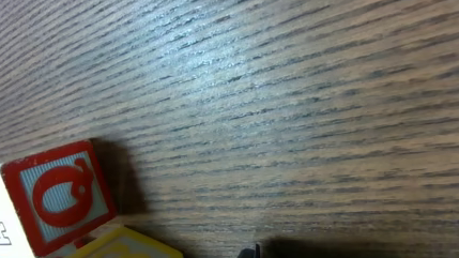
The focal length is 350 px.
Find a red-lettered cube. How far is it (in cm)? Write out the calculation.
Position in the image: (36, 198)
Edge pixels: (22, 159), (55, 248)
Size in pixels = √((55 − 22)² + (248 − 159)²) = 95 px
True size ≈ 2.8 cm
Distance = focal length × true size ÷ size in pixels = 350 × 2.8 ÷ 95 = 10.3 cm
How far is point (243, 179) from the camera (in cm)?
9.4
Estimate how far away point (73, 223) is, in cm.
10.8
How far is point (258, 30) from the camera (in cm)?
8.1
